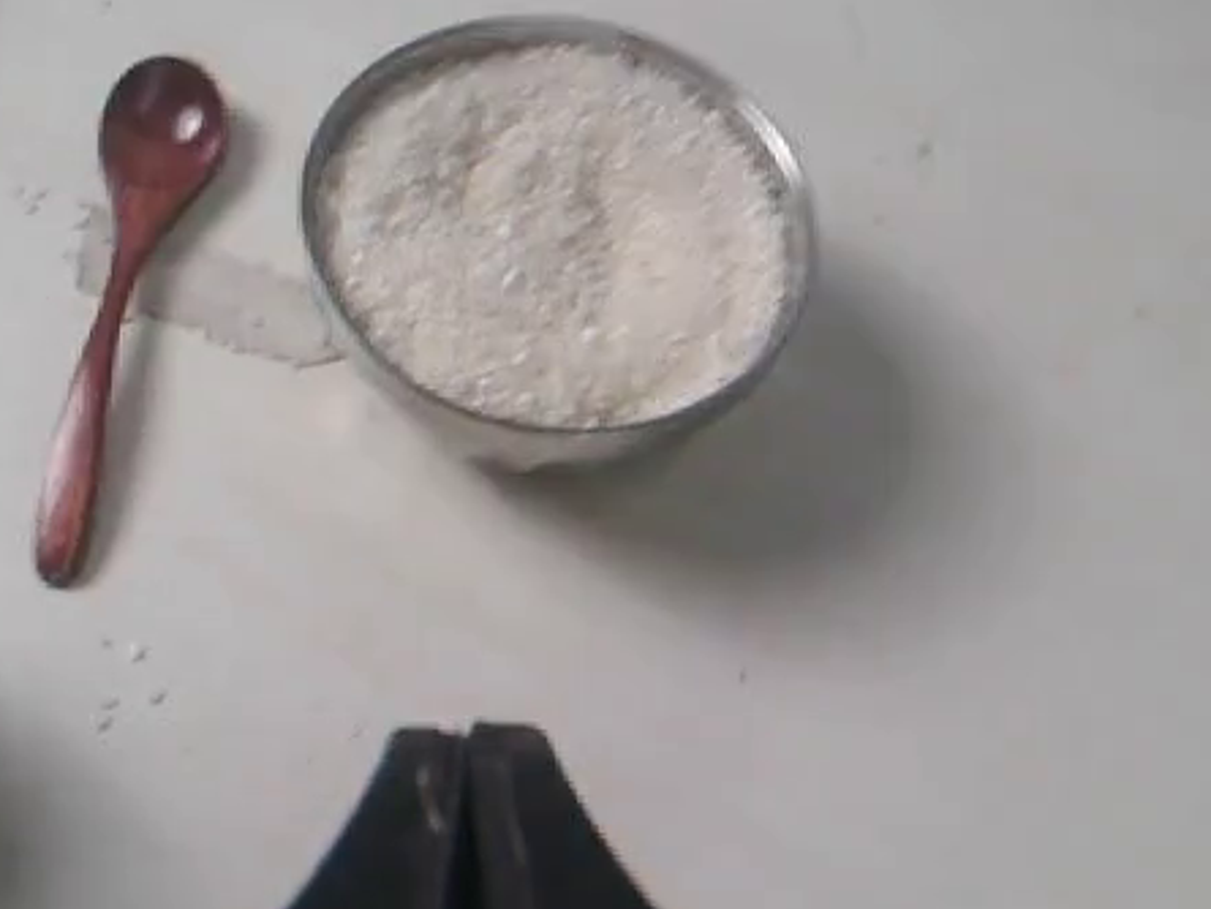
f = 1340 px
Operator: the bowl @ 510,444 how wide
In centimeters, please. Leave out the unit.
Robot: 13.6
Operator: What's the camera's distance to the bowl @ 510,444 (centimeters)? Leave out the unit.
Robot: 33.3
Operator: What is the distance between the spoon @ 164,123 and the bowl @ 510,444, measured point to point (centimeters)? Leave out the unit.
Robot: 18.0
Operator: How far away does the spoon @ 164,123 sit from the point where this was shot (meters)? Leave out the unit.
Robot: 0.432
